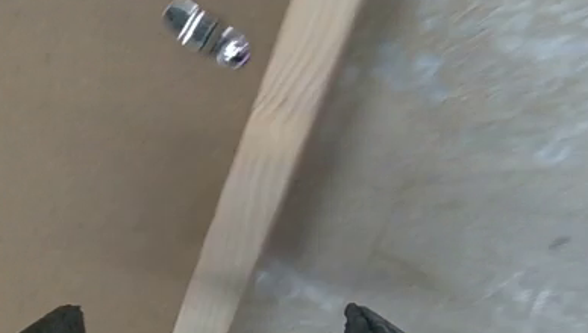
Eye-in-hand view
In the real scene, point (x=132, y=8) and point (x=264, y=2) are separated by 36mm, point to point.
Relative to the camera, point (x=93, y=245) sits at a depth of 194mm.
The distance from the camera to point (x=265, y=303) is 190mm.
Point (x=70, y=202) sits 192mm from the camera.
In the real scene, point (x=573, y=185) and point (x=70, y=202) are separated by 137mm, point to point.
